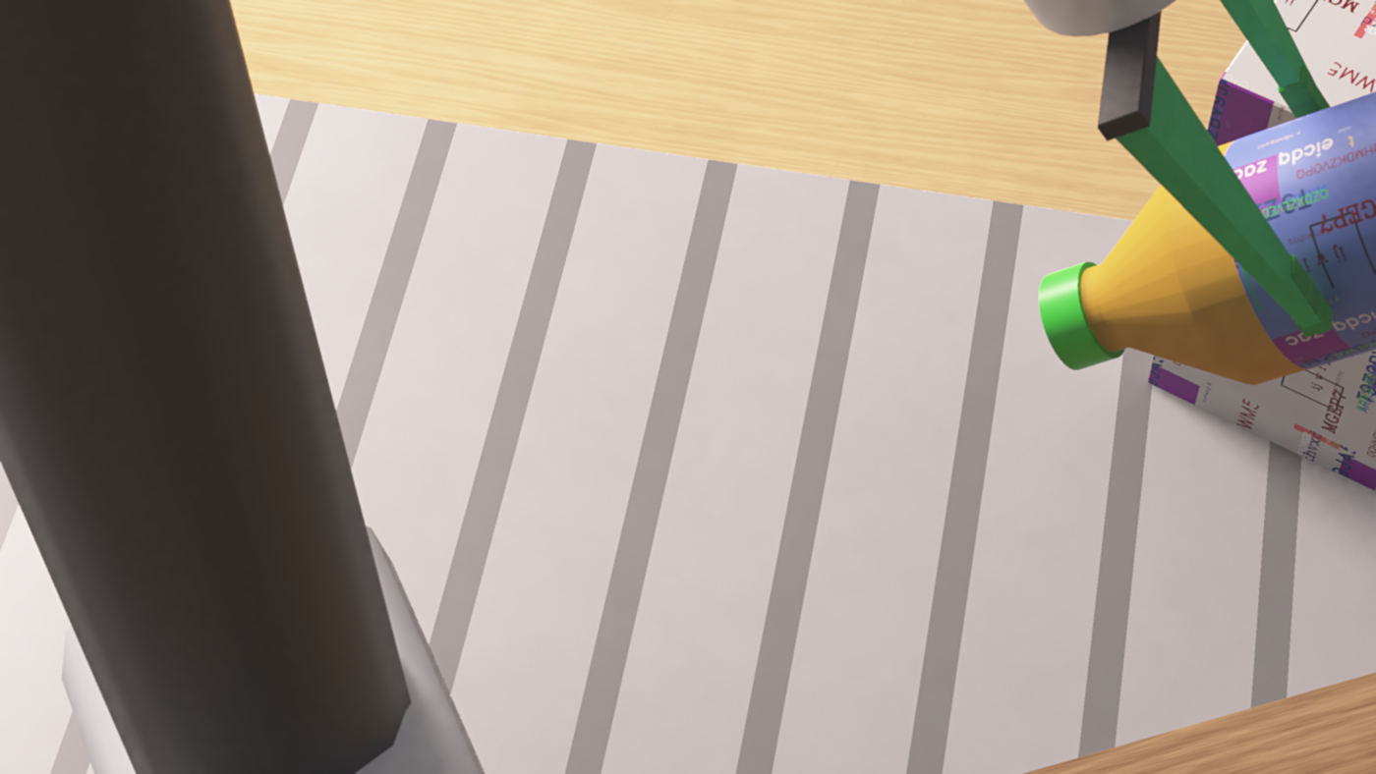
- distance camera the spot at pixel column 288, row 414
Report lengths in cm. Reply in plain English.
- Seen from the camera, the spot at pixel column 288, row 414 lies at a depth of 64.1 cm.
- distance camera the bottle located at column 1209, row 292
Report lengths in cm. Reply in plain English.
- Seen from the camera, the bottle located at column 1209, row 292 lies at a depth of 80.6 cm.
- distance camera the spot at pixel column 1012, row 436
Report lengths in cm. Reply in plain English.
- Seen from the camera, the spot at pixel column 1012, row 436 lies at a depth of 105.0 cm.
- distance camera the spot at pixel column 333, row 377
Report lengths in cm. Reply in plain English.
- Seen from the camera, the spot at pixel column 333, row 377 lies at a depth of 106.1 cm.
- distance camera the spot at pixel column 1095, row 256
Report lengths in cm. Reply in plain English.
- Seen from the camera, the spot at pixel column 1095, row 256 lies at a depth of 110.1 cm.
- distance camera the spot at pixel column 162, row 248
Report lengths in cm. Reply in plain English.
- Seen from the camera, the spot at pixel column 162, row 248 lies at a depth of 57.2 cm.
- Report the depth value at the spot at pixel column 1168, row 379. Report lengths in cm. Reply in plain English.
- The spot at pixel column 1168, row 379 has a depth from the camera of 105.7 cm.
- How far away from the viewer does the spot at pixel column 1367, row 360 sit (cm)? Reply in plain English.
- The distance between the lens and the spot at pixel column 1367, row 360 is 99.0 cm.
